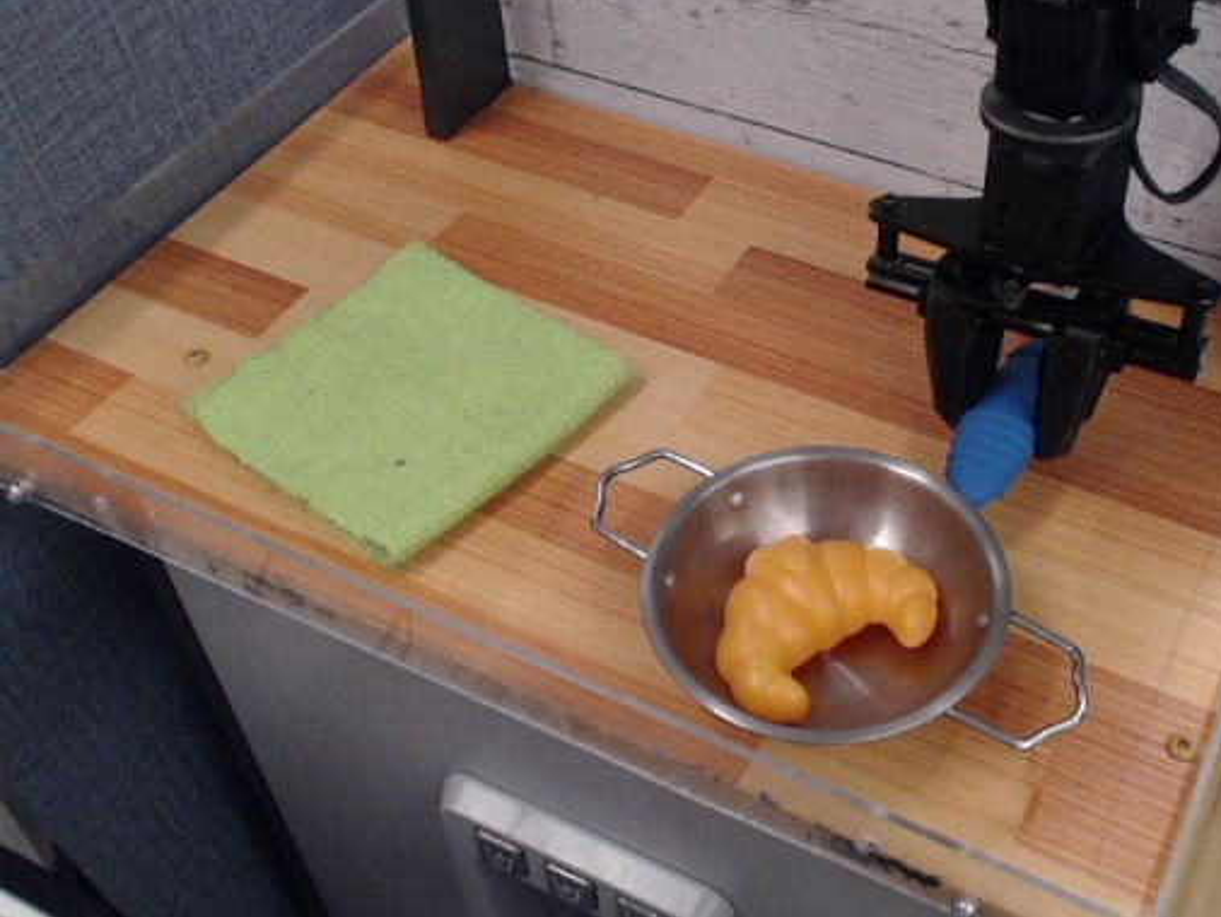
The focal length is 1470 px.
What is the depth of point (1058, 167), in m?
0.384
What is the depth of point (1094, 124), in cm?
37.5
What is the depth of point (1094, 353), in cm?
40.8
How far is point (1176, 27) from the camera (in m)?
0.376
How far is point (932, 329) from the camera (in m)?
0.432
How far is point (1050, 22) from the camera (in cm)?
36.2
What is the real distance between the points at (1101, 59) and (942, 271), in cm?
8.7
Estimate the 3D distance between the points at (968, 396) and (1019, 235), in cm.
6.5
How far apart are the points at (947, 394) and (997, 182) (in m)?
0.076
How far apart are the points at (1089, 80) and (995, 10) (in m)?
0.033
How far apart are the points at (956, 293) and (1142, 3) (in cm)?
10.3
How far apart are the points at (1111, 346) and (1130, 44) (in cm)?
8.9
